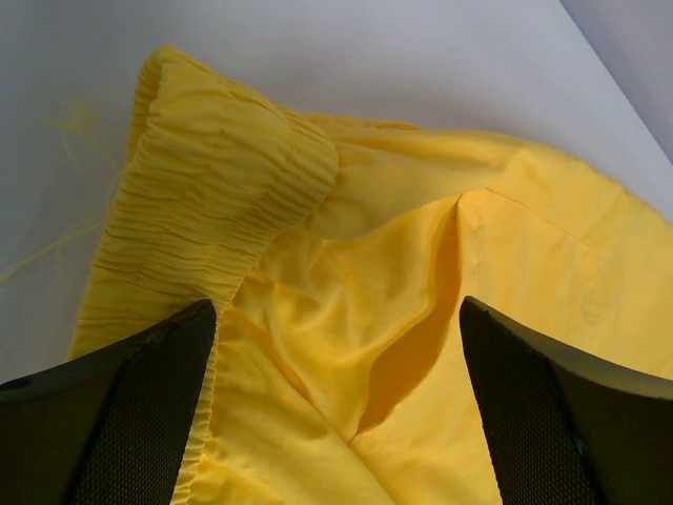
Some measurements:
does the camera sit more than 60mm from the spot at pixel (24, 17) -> Yep.
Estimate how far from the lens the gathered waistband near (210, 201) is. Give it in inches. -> About 4.8in.
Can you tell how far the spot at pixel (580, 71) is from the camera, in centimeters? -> About 26.2cm.
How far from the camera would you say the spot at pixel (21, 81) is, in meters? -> About 0.125m.
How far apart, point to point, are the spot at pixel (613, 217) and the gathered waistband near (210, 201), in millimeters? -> About 325mm.
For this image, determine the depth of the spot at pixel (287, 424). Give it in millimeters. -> About 196mm.
